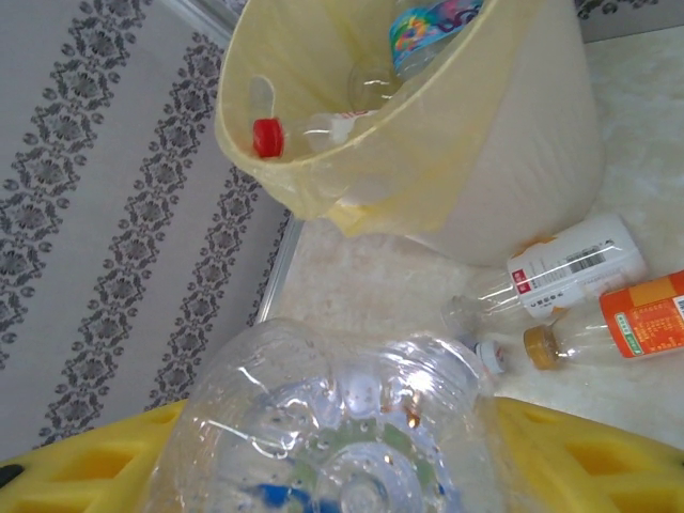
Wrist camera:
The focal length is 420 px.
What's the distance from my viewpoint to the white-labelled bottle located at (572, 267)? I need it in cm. 35.8 centimeters
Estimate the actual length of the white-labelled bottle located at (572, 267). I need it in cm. 16.7 centimeters
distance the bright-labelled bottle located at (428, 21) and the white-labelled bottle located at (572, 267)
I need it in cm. 24.4 centimeters
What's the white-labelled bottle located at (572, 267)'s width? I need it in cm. 6.6 centimeters
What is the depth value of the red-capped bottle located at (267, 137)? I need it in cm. 31.6 centimeters
